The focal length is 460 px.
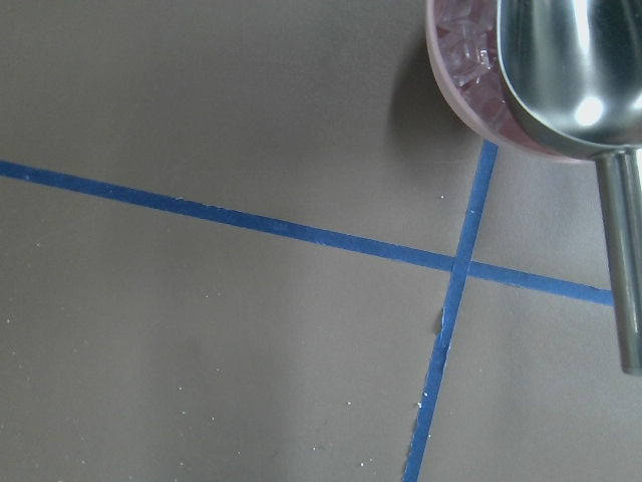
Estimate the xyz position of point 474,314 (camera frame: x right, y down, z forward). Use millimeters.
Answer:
(100, 49, 303)

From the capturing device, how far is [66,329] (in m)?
0.308

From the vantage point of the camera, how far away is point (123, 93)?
0.974 feet

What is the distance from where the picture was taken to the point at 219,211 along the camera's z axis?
0.301 metres

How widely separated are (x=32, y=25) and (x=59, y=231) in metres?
0.132

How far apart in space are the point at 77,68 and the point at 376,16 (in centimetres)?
19.3

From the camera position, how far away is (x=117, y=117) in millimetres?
298

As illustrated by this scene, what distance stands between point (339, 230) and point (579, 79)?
0.154 m

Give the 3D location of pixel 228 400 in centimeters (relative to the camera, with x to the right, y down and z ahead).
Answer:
(-6.3, 10.7, 30.9)

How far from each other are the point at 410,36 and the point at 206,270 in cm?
19.9

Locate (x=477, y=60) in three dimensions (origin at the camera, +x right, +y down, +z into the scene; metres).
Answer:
(0.084, -0.097, 0.251)

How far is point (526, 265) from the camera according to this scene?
0.986 ft

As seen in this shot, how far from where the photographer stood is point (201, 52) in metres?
0.295

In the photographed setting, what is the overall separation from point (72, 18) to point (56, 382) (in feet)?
0.779

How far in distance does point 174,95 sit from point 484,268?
22.8 cm

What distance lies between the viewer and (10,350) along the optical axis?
0.309 meters

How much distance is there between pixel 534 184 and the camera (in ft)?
0.975

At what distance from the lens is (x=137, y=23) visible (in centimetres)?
29.4
